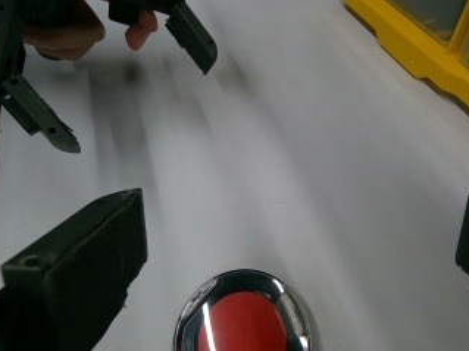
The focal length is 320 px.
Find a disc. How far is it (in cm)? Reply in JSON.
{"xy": [244, 319], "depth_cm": 14.8}
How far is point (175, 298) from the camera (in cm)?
16.4
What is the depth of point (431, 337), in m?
0.144
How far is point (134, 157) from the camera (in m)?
0.221
